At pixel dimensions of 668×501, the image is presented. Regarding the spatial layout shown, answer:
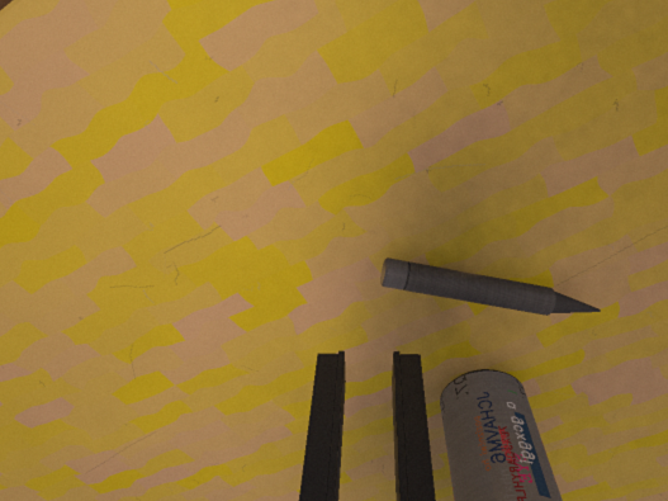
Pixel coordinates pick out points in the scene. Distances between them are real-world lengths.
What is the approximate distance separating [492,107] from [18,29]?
19.1 cm

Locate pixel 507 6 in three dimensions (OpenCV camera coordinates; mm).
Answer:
(66, -92, 166)

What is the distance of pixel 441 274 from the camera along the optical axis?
0.742 feet

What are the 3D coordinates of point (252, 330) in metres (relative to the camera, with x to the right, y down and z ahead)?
(-0.046, 0.045, 0.270)

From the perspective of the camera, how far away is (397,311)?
0.255m

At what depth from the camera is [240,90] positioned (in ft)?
0.633

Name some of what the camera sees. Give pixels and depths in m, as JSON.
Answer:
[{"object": "marker", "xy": [478, 288], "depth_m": 0.226}, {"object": "can", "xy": [503, 480], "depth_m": 0.217}]

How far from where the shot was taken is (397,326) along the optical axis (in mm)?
261

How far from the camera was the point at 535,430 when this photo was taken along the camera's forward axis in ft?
0.807

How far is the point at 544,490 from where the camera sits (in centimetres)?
21.4

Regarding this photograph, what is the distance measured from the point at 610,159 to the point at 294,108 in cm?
14.2

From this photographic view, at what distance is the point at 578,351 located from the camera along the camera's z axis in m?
0.264

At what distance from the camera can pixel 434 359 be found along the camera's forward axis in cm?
27.5
